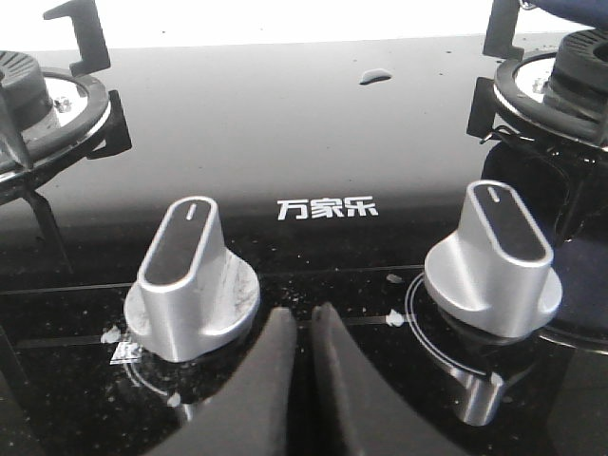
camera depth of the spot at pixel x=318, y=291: 18.0 cm
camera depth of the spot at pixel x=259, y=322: 16.7 cm
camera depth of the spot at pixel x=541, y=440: 13.0 cm
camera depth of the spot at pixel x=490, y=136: 28.1 cm
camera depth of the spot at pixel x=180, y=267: 12.8 cm
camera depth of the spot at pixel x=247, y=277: 15.3 cm
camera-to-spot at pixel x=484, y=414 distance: 13.7 cm
